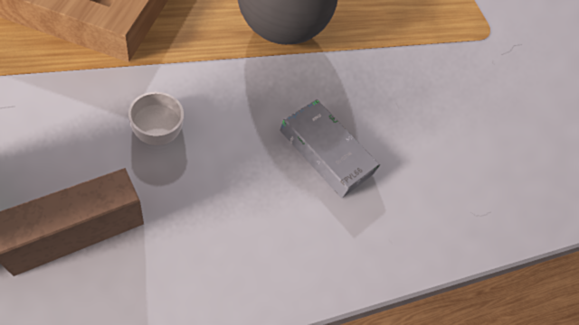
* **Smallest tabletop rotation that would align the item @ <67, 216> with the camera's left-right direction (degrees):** 29°
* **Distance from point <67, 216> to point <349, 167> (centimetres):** 15 centimetres
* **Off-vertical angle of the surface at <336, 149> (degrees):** 90°
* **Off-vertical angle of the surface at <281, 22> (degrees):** 8°
